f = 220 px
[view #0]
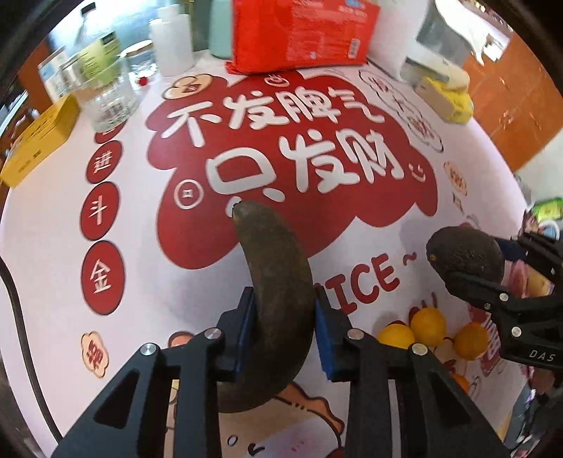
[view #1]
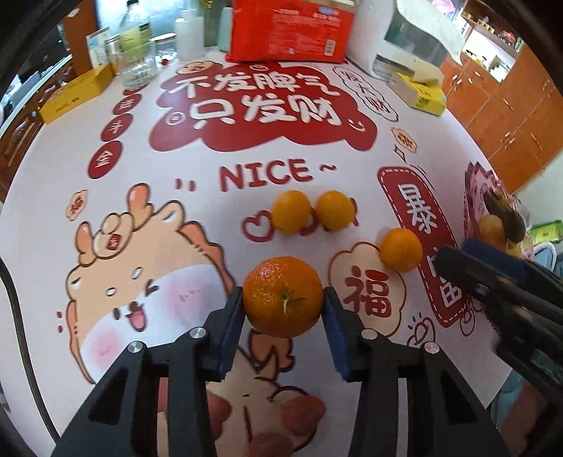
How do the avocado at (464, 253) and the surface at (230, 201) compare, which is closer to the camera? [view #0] The closer one is the avocado at (464, 253).
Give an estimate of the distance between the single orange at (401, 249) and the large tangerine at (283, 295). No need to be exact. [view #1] It's about 12 centimeters.
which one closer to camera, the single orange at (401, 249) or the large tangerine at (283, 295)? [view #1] Closer: the large tangerine
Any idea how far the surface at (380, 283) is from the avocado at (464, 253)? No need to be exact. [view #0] Around 7 centimeters.
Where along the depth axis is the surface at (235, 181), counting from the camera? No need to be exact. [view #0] Approximately 18 centimeters.
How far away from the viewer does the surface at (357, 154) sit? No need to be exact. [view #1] Close to 24 centimeters.
